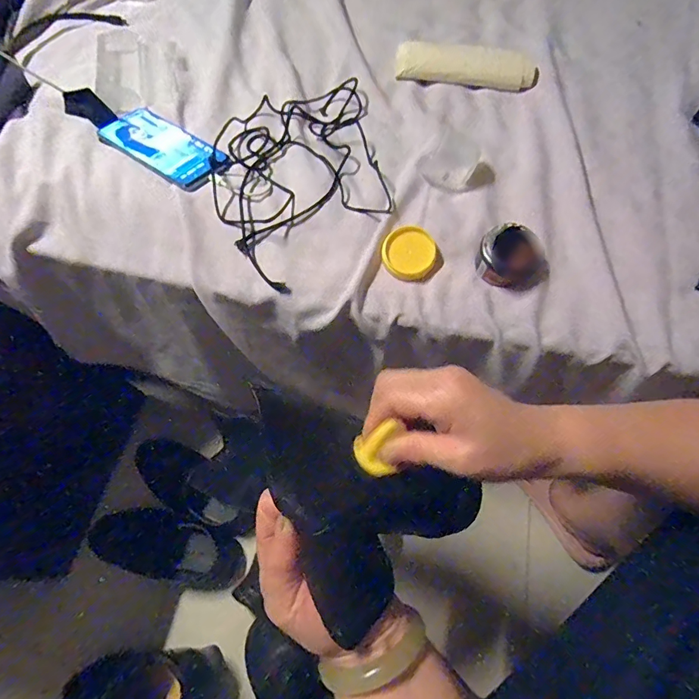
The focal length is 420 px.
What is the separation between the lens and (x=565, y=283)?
0.428m

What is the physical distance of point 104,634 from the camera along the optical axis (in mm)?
660

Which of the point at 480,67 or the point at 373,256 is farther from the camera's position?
the point at 480,67

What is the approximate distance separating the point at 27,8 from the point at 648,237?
3.056 feet

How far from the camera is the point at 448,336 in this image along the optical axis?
436 millimetres

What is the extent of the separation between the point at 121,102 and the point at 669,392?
71.6cm

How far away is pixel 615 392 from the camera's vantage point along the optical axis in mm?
436

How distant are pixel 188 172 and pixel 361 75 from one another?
0.869ft

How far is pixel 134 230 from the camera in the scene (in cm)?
46.5

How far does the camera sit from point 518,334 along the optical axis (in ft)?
1.386

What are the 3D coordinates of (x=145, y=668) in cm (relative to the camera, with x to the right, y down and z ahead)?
(-31.8, 49.8, 66.1)

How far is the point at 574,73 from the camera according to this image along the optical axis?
1.838ft

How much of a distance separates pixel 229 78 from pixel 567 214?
18.08 inches

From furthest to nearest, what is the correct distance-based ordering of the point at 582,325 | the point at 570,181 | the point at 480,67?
the point at 480,67
the point at 570,181
the point at 582,325

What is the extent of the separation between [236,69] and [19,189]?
1.005 ft

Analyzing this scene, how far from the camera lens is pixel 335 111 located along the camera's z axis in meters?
0.548

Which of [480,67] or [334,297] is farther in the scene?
[480,67]

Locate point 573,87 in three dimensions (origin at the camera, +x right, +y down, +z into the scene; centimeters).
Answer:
(28.9, -33.8, 54.7)

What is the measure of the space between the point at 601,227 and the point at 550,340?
5.53 inches

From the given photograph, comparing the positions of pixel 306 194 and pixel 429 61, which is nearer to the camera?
pixel 306 194

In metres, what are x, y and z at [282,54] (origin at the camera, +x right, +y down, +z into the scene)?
(-0.092, -0.407, 0.585)

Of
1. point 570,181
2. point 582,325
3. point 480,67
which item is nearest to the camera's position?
point 582,325

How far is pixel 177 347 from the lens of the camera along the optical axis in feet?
1.967
